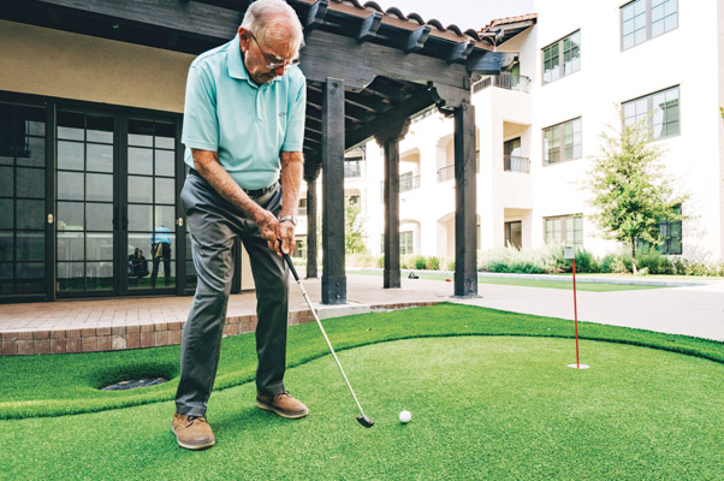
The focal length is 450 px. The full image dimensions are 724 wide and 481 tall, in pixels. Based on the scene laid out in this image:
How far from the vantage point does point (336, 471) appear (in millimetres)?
1473

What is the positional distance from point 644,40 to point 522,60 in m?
4.71

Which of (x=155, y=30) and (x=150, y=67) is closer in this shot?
(x=155, y=30)

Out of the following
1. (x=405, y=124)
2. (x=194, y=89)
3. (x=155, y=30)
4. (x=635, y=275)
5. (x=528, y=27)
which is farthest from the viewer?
(x=528, y=27)

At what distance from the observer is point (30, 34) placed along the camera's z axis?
524cm

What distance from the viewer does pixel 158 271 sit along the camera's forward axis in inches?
234

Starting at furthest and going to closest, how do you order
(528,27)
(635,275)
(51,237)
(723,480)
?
(528,27), (635,275), (51,237), (723,480)

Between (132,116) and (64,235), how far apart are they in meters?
1.75

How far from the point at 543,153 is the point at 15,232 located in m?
16.1

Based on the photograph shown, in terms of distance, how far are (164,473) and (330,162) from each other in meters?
3.97

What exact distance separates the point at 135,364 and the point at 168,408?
47.5 inches

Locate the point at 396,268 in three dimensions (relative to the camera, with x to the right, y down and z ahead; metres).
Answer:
(0.56, 0.47, 7.54)

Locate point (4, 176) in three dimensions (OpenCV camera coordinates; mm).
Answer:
(-4182, -752, 5080)

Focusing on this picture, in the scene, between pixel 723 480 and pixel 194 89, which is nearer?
pixel 723 480

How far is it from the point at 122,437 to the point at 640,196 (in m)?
13.5

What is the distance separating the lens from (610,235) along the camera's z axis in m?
13.3

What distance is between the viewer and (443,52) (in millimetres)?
5844

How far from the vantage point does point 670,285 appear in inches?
372

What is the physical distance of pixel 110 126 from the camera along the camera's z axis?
18.8 ft

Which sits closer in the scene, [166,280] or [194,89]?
[194,89]

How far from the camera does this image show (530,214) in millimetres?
17253

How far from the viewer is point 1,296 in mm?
4988

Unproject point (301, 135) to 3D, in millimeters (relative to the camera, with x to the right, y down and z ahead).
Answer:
(-293, -502, 2149)
